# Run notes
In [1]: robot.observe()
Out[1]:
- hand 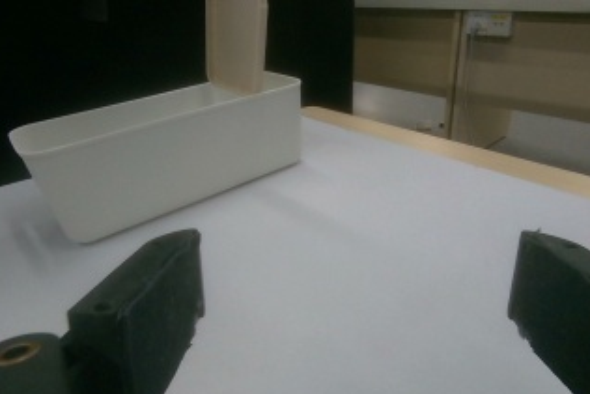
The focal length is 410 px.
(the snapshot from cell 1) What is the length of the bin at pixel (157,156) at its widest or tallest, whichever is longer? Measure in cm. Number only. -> 25.7
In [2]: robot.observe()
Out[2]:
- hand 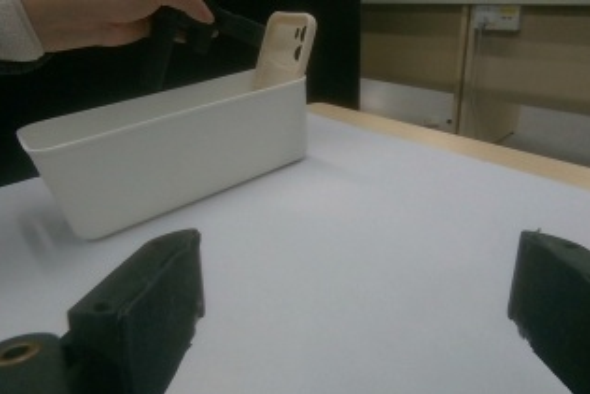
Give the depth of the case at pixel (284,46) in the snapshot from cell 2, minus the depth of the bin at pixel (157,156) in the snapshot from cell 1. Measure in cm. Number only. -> 9.9
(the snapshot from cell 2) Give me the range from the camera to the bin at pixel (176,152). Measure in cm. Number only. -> 38.0
